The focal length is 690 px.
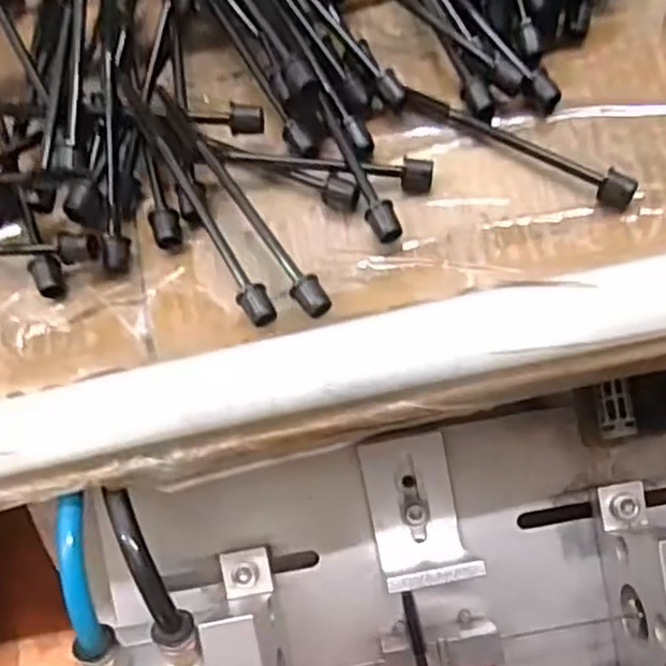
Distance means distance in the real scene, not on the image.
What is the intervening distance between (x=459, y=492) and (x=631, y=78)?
17.5 centimetres

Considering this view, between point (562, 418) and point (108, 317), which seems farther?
point (562, 418)

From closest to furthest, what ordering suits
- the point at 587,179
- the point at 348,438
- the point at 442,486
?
1. the point at 348,438
2. the point at 587,179
3. the point at 442,486

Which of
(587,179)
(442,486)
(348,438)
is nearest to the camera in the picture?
(348,438)

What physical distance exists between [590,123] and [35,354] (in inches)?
8.62

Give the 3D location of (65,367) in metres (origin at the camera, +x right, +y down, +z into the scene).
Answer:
(-0.092, 0.015, 0.257)

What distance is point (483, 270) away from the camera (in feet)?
0.817

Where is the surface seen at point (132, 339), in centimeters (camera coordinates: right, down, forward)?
(-7.0, 0.5, 26.0)

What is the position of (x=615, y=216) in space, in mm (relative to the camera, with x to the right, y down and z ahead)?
(101, -39, 251)

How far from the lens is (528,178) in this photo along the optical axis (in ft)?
0.871

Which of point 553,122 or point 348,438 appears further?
point 553,122

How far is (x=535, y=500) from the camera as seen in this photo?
296 millimetres

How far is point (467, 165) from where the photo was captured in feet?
0.894

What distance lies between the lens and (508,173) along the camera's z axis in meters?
0.268

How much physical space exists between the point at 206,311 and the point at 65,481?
0.250 ft

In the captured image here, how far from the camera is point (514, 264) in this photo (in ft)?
0.816

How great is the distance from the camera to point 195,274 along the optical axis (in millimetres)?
267

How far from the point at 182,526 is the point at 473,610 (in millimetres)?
137

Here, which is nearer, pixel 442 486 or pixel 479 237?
pixel 479 237

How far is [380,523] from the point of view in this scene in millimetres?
293

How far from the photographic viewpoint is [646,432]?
0.293m

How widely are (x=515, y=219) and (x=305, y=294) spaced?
0.082 m

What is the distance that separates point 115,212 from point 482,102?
5.42 inches
